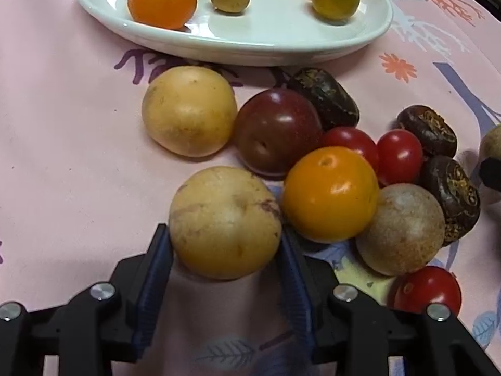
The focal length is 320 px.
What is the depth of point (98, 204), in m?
0.134
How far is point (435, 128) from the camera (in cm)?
15.2
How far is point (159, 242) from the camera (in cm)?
10.4
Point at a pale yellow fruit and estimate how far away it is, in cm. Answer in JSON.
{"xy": [223, 223], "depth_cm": 9.9}
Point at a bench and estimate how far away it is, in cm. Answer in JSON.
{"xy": [14, 142], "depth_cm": 14.8}
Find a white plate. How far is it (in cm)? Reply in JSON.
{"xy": [274, 48], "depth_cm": 15.2}
